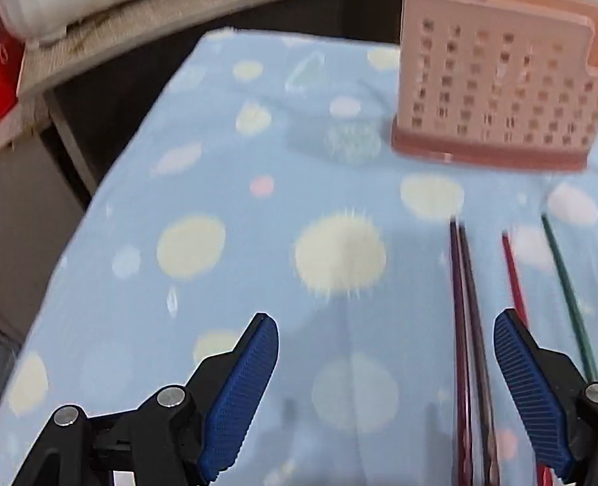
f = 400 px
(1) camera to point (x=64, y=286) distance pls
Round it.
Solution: about 27cm
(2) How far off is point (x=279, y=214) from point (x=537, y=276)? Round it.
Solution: about 19cm
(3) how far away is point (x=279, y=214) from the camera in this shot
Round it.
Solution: about 29cm
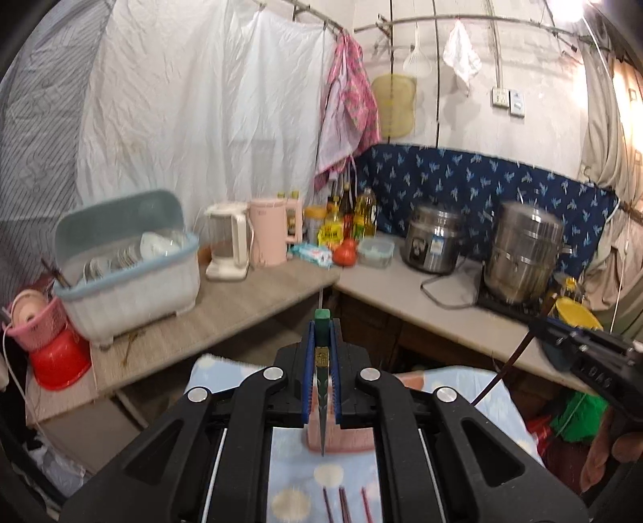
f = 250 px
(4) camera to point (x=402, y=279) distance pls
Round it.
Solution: about 91cm
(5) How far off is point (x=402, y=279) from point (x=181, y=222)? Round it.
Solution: about 78cm
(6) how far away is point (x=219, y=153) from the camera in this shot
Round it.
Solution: about 74cm
